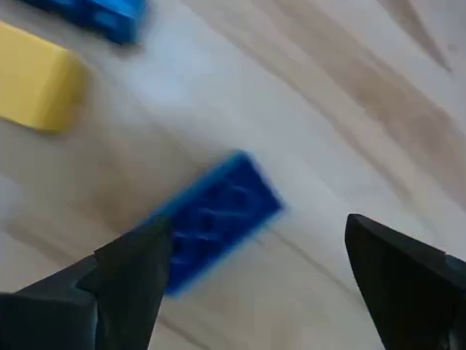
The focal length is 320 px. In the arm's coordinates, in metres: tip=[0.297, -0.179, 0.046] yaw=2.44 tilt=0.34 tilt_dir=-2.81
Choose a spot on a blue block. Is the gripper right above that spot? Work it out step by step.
Blue block: pixel (219, 217)
Spot straight below the gripper: (242, 214)
Offset right in the image ≈ -0.010 m
Offset up in the image ≈ -0.001 m
Image right, in the arm's axes = (cos(yaw), sin(yaw)) = (cos(2.44), sin(2.44)) = (-0.764, 0.645)
Image up, in the arm's axes = (-sin(yaw), cos(yaw)) = (-0.645, -0.764)
Move = offset right · image right + offset up · image up = -0.010 · (-0.764, 0.645) + (-0.001) · (-0.645, -0.764) = (0.008, -0.006) m
Goal = tip + move = (0.297, -0.179) + (0.008, -0.006) = (0.305, -0.185) m
Length of the move = √(0.008² + (-0.006)²) = 0.010 m
Lined up (within 0.02 m)? 0.010 < 0.02, so yes
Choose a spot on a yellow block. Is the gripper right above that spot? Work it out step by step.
Yellow block: pixel (15, 71)
Spot straight below the gripper: (242, 214)
Offset right in the image ≈ -0.081 m
Offset up in the image ≈ 0.053 m
Image right, in the arm's axes = (cos(yaw), sin(yaw)) = (cos(2.44), sin(2.44)) = (-0.764, 0.645)
Image up, in the arm's axes = (-sin(yaw), cos(yaw)) = (-0.645, -0.764)
Move = offset right · image right + offset up · image up = -0.081 · (-0.764, 0.645) + 0.053 · (-0.645, -0.764) = (0.028, -0.093) m
Goal = tip + move = (0.297, -0.179) + (0.028, -0.093) = (0.325, -0.272) m
Length of the move = √(0.028² + (-0.093)²) = 0.097 m
Lined up (within 0.02 m)? 0.097 ≥ 0.02, so no
